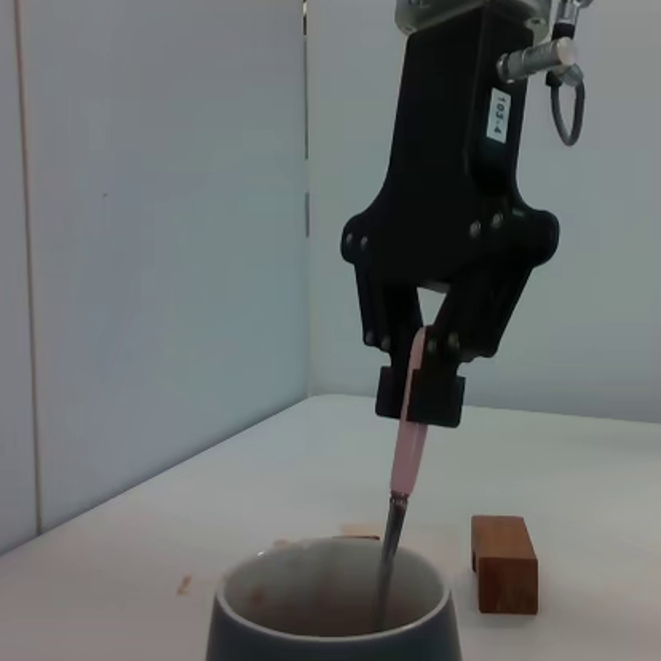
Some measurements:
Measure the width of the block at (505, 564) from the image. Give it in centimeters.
About 3.3 cm.
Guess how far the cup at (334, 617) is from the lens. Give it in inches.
About 14.2 in.
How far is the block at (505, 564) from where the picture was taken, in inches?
About 19.4 in.
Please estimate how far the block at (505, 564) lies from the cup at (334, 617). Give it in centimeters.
About 15.8 cm.
